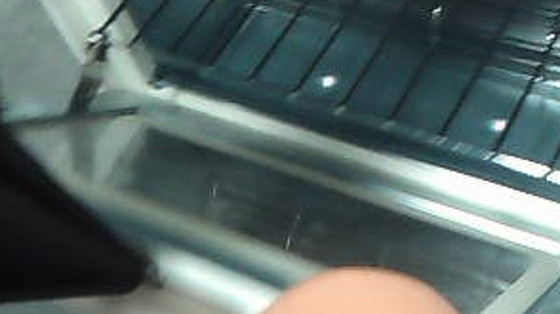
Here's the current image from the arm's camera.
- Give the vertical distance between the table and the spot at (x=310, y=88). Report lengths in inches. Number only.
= 0.9
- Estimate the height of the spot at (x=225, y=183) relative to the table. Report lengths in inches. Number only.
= 0.0
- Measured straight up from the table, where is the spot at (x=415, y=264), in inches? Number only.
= 0.0
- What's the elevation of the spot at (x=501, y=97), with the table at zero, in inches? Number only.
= 0.9
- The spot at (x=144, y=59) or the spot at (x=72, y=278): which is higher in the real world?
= spot at (x=72, y=278)
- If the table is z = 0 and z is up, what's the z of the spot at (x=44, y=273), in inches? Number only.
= 6.8
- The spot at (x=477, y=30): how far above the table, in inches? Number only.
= 1.2
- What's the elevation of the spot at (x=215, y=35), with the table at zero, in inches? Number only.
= 1.2
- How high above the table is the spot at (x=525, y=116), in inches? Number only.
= 0.9
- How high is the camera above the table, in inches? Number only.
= 14.5
